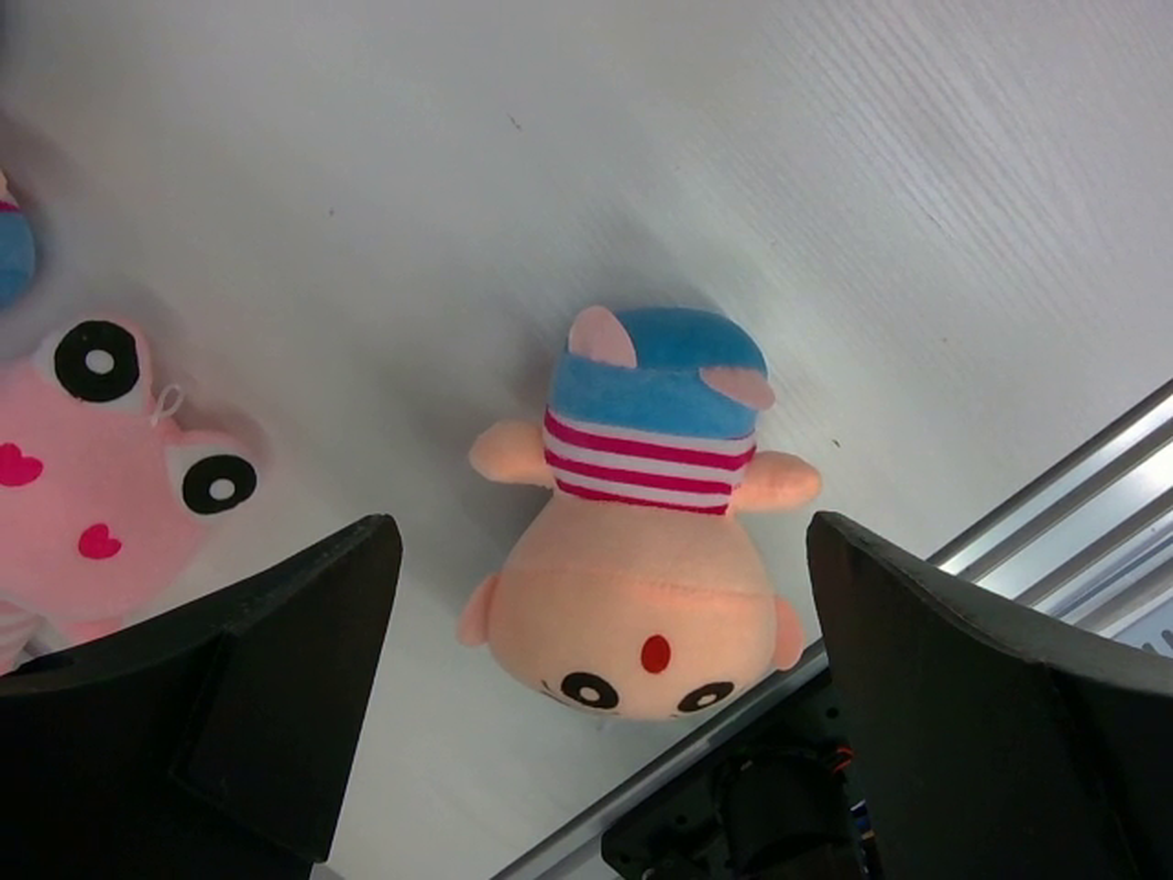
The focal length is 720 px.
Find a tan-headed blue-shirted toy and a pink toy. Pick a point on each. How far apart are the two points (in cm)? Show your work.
Tan-headed blue-shirted toy: pixel (642, 550), depth ≈ 25.4 cm
Pink toy: pixel (110, 459), depth ≈ 27.1 cm
Gap in the image plane ≈ 20.4 cm
Depth gap = 27.1 − 25.4 = 1.7 cm
Total distance = √(gap in the image plane² + depth gap²) = √(20.4² + 1.7²) = 20.5 cm
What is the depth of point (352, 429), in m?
0.33
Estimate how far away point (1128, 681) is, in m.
0.06
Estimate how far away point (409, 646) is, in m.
0.36
